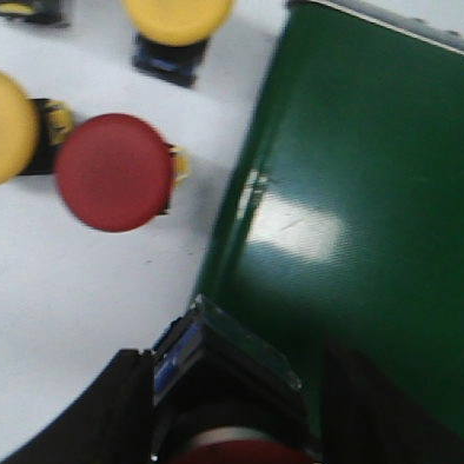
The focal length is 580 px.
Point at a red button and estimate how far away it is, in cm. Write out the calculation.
Position in the image: (114, 170)
Opposite edges: (97, 116), (133, 227)
Apparent size = sqrt((133 - 97)**2 + (227 - 116)**2) = 117 px
Actual size ~ 3.7 cm
Depth = focal length * actual size / apparent size = 580 * 3.7 / 117 = 18.3 cm
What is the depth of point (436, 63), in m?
0.20
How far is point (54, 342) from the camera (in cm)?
26.6
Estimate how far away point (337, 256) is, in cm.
20.2
